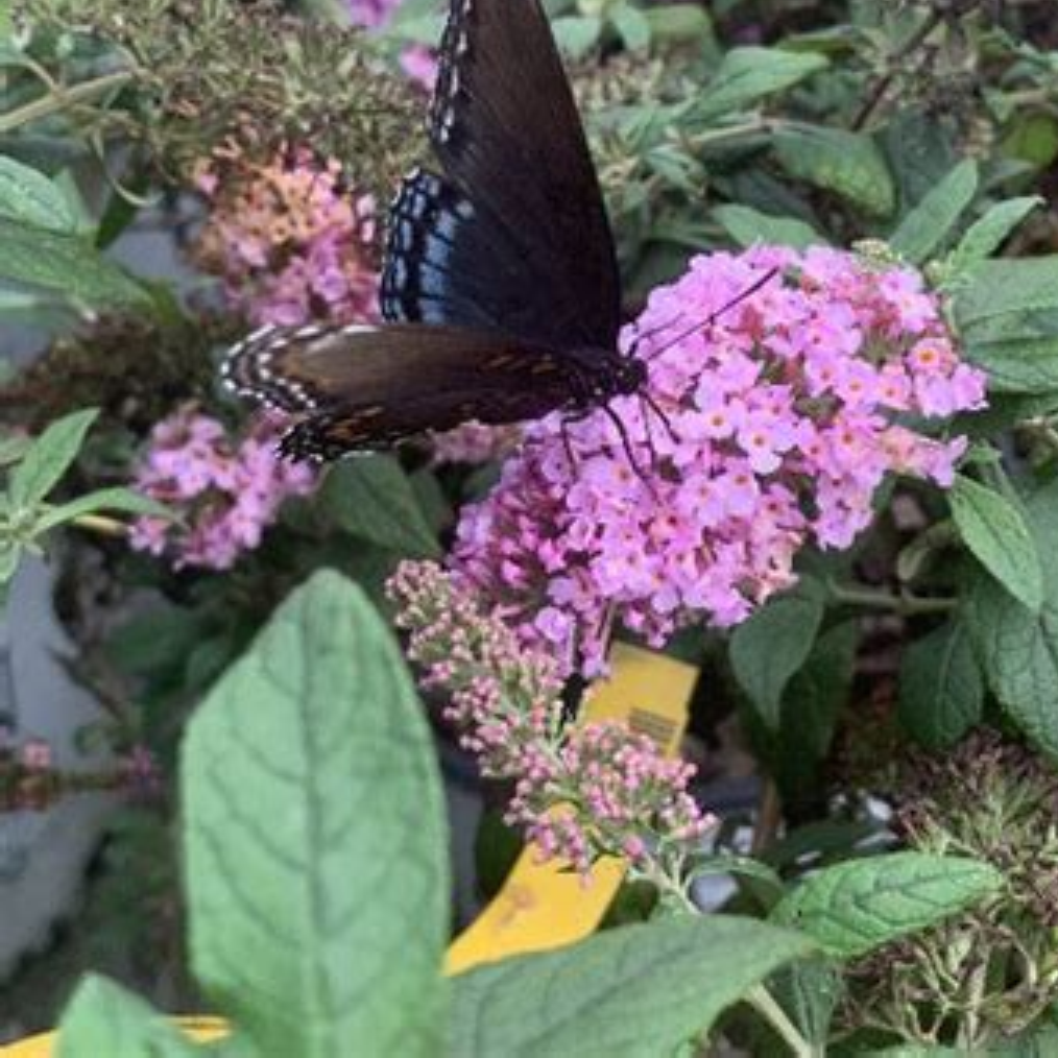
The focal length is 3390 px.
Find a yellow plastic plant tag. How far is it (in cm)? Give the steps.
Pixel: (546, 881)
Opposite edges: (502, 959), (668, 658)
Apparent size = sqrt((668 - 502)^2 + (959 - 658)^2) = 344 px
True size: about 5.7 cm
Distance = focal length * true size / apparent size = 3390 * 5.7 / 344 = 56.2 cm
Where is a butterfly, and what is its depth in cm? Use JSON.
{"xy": [467, 245], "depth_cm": 55.2}
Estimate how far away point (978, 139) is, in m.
0.630
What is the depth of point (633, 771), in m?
0.472
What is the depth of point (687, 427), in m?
0.511
